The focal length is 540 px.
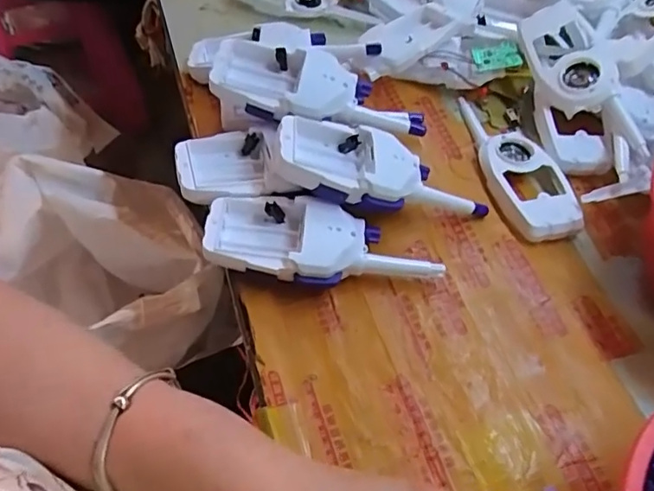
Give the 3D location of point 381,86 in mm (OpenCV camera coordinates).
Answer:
(51, -147, 498)

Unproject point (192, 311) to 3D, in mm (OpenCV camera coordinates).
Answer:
(-131, 64, 525)

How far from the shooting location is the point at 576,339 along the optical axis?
37.2cm

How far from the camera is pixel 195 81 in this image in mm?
498

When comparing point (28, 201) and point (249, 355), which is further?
point (28, 201)

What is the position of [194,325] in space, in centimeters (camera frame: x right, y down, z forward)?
(-13.0, 7.8, 52.8)

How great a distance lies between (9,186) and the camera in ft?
2.07

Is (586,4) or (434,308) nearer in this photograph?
(434,308)

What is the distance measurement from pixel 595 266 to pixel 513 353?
0.10 m

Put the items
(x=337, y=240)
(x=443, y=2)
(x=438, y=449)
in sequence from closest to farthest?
(x=438, y=449)
(x=337, y=240)
(x=443, y=2)

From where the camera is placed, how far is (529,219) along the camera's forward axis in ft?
1.34

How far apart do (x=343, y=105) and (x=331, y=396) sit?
8.53 inches

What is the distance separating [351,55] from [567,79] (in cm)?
18.5

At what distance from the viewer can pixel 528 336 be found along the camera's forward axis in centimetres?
37.2

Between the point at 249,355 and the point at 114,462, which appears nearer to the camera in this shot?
the point at 114,462

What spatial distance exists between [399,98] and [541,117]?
0.13 meters

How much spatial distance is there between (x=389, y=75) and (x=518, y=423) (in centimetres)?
32.1

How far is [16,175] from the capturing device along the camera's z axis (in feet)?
2.06

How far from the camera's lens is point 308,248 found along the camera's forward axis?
0.36 m

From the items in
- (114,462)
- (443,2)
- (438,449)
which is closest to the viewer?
(114,462)

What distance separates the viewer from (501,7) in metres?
0.54

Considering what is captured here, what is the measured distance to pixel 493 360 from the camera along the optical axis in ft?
1.19

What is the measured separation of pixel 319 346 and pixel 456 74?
0.29 m
